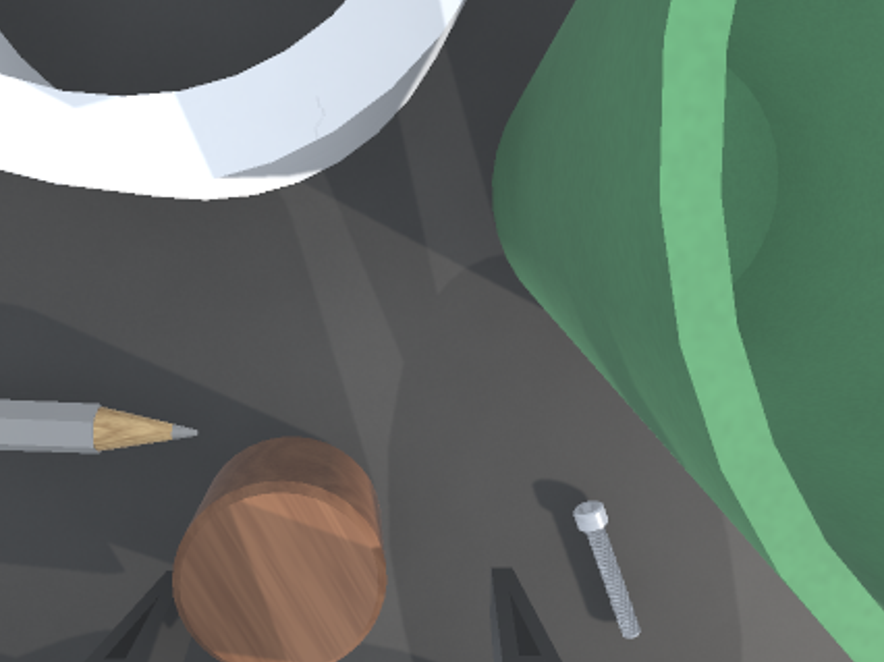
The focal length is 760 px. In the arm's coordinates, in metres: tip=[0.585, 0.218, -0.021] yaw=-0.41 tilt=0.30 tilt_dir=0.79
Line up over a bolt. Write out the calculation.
Bolt: pixel (606, 563)
Going straight down, the gripper lands at: (341, 563)
Offset right in the image ≈ 0.054 m
Offset up in the image ≈ -0.001 m
Image right, in the arm's axes = (cos(yaw), sin(yaw)) = (cos(-0.41), sin(-0.41)) = (0.917, -0.399)
Image up, in the arm's axes = (-sin(yaw), cos(yaw)) = (0.399, 0.917)
Move = offset right × image right + offset up × image up = 0.054 × (0.917, -0.399) + (-0.001) × (0.399, 0.917) = (0.049, -0.022) m
New position = tip + move = (0.585, 0.218) + (0.049, -0.022) = (0.634, 0.196) m
Length of the move = √(0.049² + (-0.022)²) = 0.054 m
Already lined up (within 0.02 m)? 0.054 ≥ 0.02, so no
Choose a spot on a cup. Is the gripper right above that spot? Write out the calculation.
Cup: pixel (847, 256)
Going straight down, the gripper lands at: (341, 563)
Offset right in the image ≈ 0.083 m
Offset up in the image ≈ 0.061 m
Image right, in the arm's axes = (cos(yaw), sin(yaw)) = (cos(-0.41), sin(-0.41)) = (0.917, -0.399)
Image up, in the arm's axes = (-sin(yaw), cos(yaw)) = (0.399, 0.917)
Move = offset right × image right + offset up × image up = 0.083 × (0.917, -0.399) + 0.061 × (0.399, 0.917) = (0.100, 0.023) m
New position = tip + move = (0.585, 0.218) + (0.100, 0.023) = (0.685, 0.241) m
Length of the move = √(0.100² + 0.023²) = 0.103 m
Lined up (within 0.02 m)? 0.103 ≥ 0.02, so no
